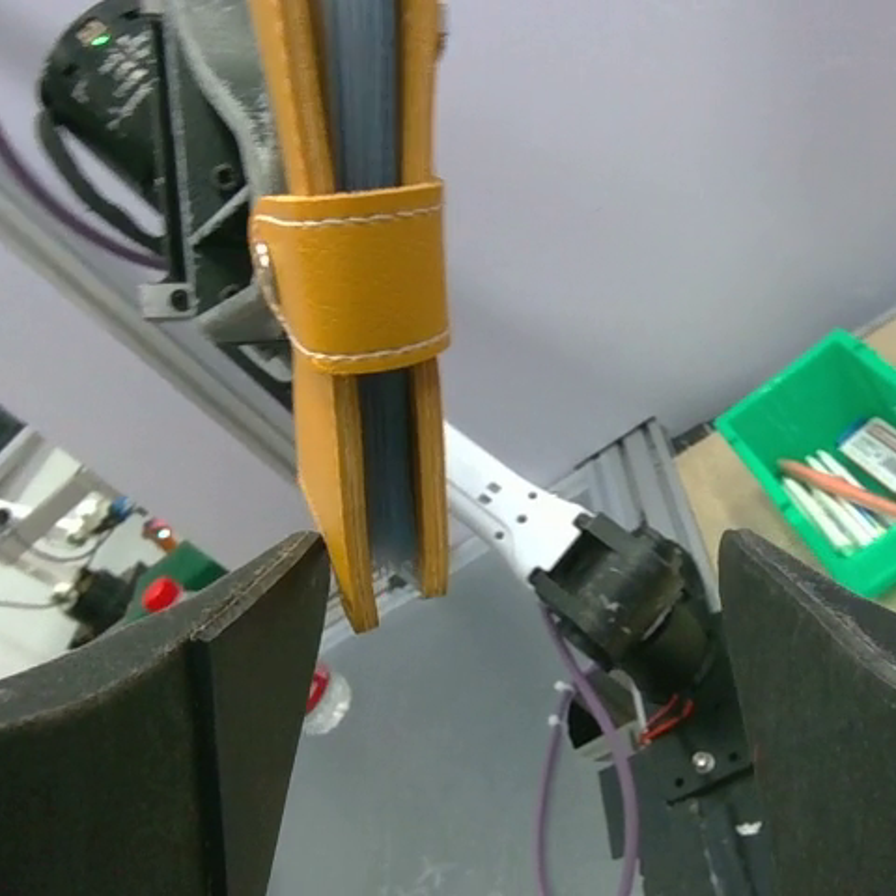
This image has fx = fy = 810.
**Is the holder located at 370,282 at a distance of less than 10 cm from the tips of the gripper fingers? Return JSON.**
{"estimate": true}

